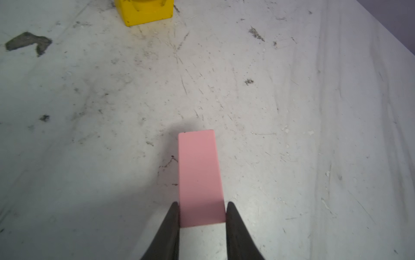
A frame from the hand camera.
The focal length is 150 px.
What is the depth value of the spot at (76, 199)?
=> 0.107 m
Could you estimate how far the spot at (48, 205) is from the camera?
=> 0.102 m
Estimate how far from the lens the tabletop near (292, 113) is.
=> 0.185 m
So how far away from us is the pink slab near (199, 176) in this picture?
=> 0.098 m
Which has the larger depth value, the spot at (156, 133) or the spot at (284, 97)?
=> the spot at (284, 97)
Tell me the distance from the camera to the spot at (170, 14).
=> 0.179 m
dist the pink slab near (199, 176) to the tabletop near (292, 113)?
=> 0.152 m
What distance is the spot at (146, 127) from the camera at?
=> 0.136 m
